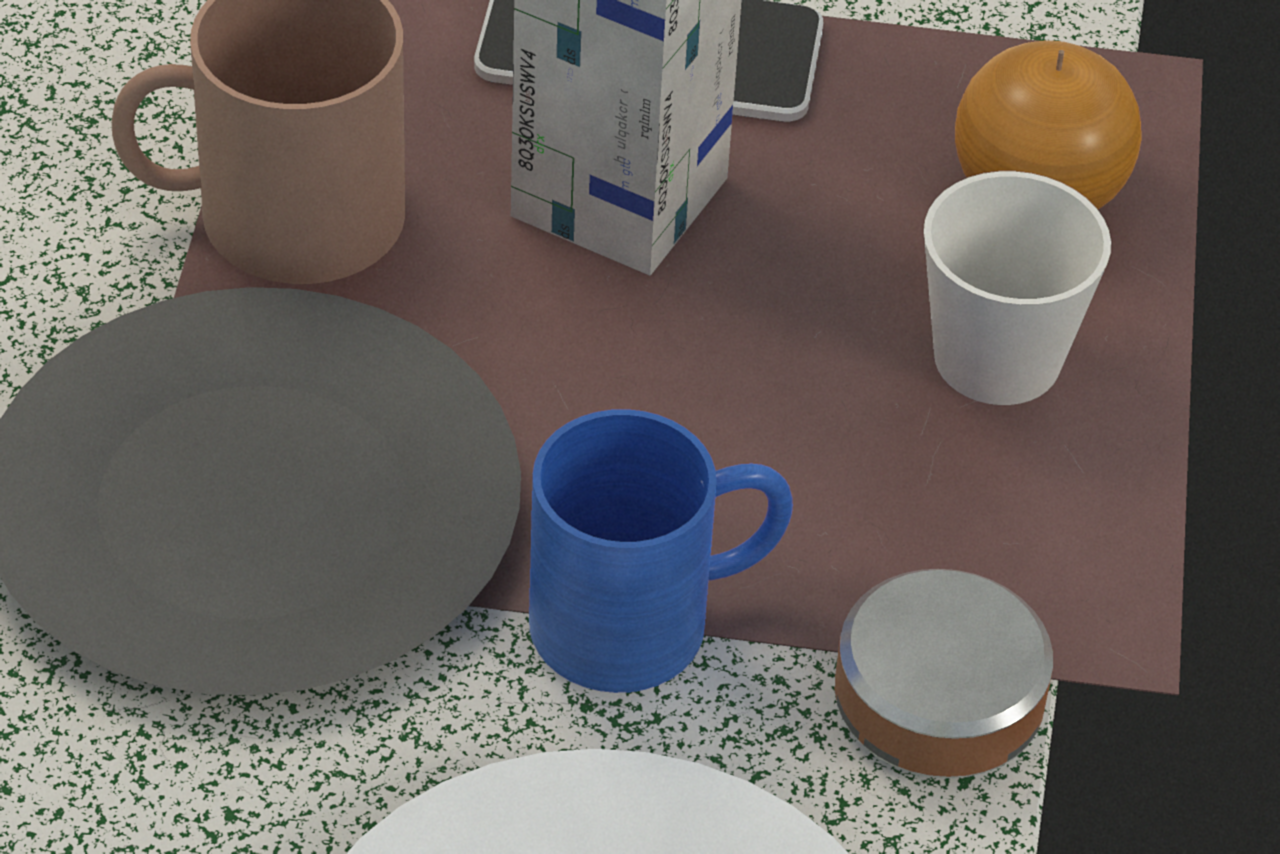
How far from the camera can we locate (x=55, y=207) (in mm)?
1632

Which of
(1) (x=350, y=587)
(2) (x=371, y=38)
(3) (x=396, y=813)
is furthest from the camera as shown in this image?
(2) (x=371, y=38)

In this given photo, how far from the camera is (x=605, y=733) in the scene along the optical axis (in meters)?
1.447

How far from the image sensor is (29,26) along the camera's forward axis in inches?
67.40

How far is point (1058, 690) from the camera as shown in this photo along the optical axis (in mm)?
2653

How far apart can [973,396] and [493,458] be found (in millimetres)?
214

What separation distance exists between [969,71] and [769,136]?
4.23 inches

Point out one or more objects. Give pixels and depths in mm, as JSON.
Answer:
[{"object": "mug", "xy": [288, 159], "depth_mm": 1548}, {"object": "cup", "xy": [1010, 259], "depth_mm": 1587}]

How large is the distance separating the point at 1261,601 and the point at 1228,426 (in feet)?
0.577

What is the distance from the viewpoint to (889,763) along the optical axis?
1.436 metres

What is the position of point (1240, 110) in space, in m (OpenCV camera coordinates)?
(0.509, -0.269, 3.077)

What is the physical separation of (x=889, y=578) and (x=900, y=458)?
3.88 inches

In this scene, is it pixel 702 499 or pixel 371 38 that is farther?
pixel 371 38

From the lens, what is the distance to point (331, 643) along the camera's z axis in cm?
145.6

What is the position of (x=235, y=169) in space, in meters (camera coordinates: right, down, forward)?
(-0.174, -0.111, 1.563)

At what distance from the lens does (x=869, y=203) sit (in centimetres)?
165.3

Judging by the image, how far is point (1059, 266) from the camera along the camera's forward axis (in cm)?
157.6

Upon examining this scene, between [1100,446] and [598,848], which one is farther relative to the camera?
[1100,446]
